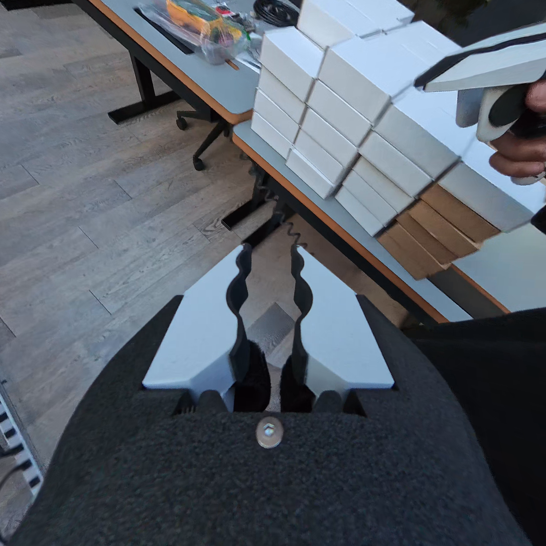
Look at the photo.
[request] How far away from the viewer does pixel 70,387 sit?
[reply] 93.1 centimeters from the camera.
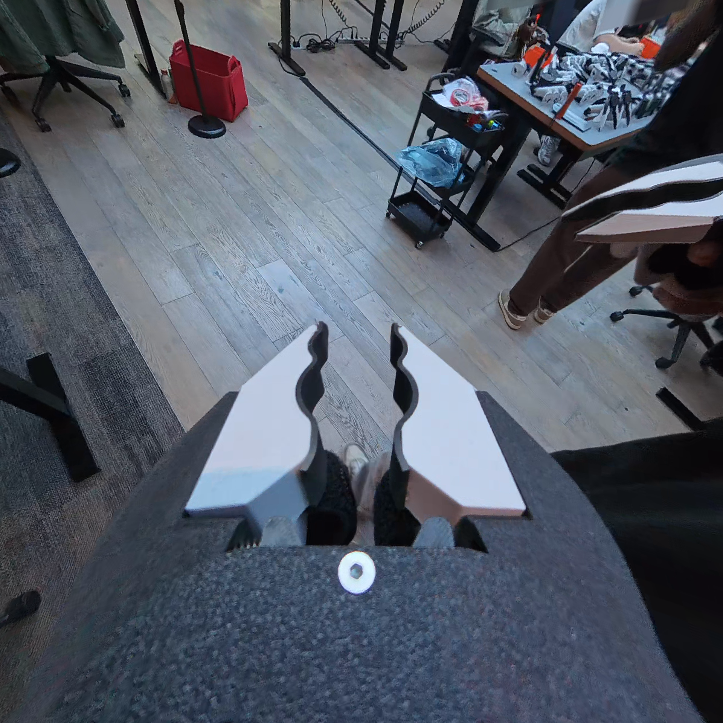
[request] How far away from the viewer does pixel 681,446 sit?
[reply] 23.8 centimeters from the camera.
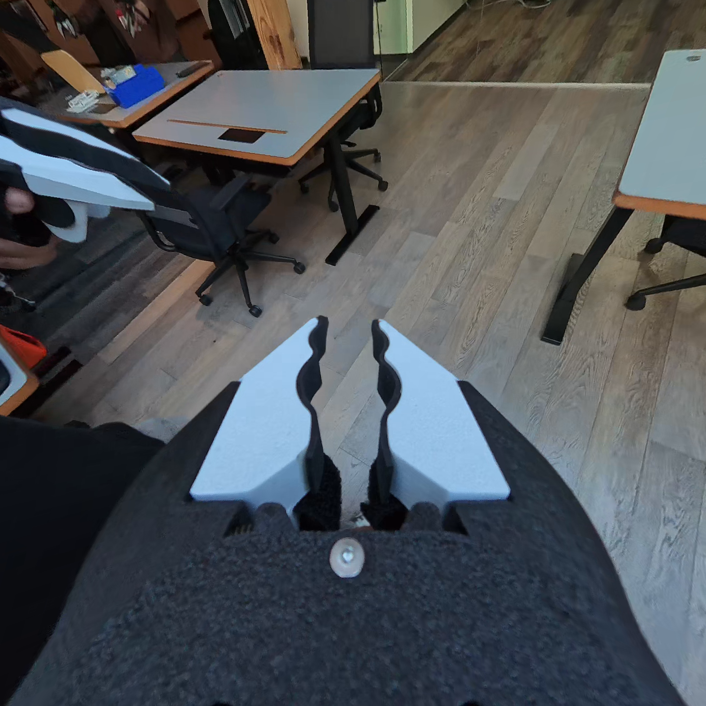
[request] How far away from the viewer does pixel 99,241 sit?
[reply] 257.0 centimeters from the camera.
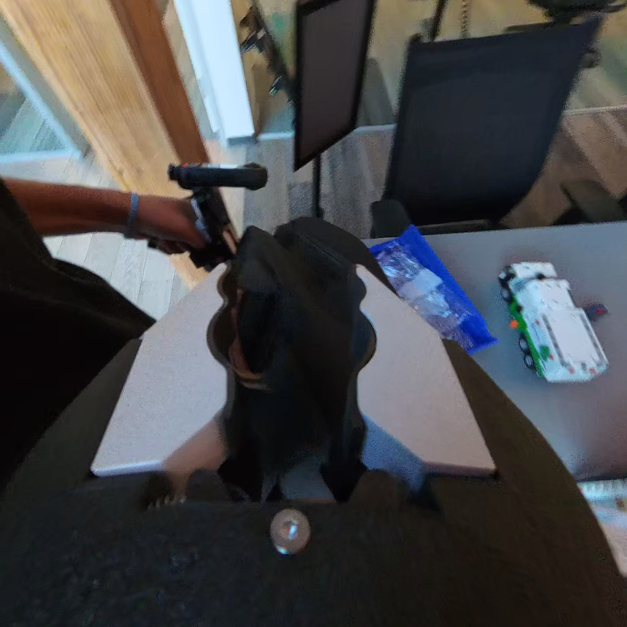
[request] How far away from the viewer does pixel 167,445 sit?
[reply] 6.5 centimeters from the camera.
